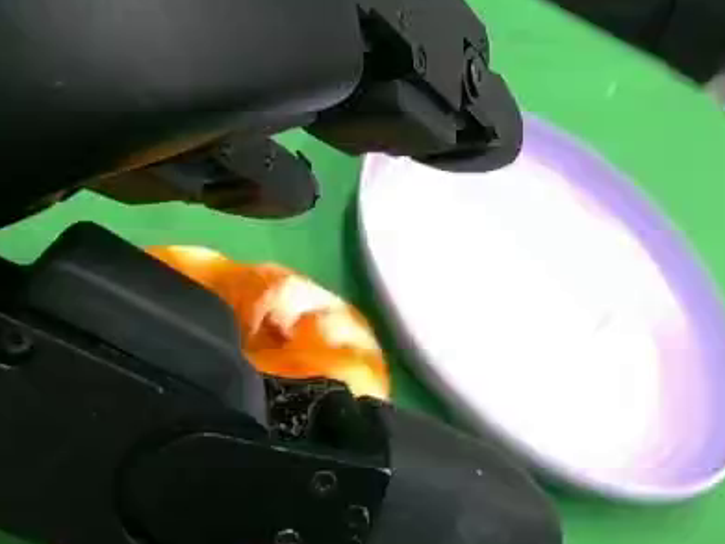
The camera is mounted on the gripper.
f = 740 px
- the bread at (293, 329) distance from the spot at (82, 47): 13.6 centimeters
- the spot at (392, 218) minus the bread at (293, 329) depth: 10.0 centimeters
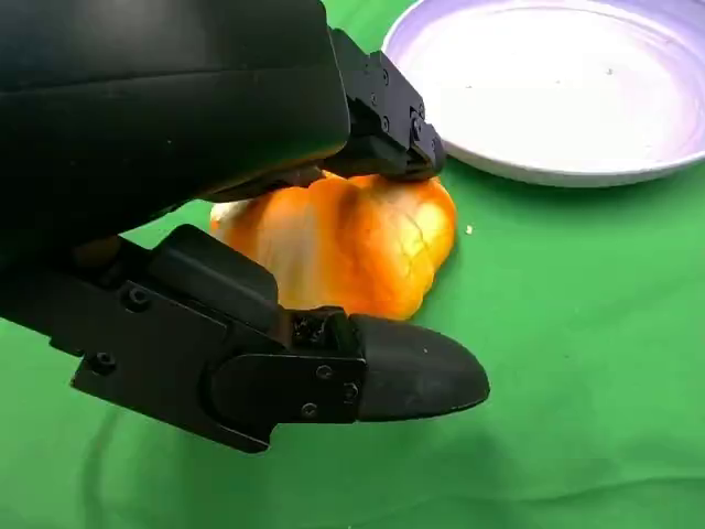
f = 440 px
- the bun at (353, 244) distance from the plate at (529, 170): 8.6 centimeters
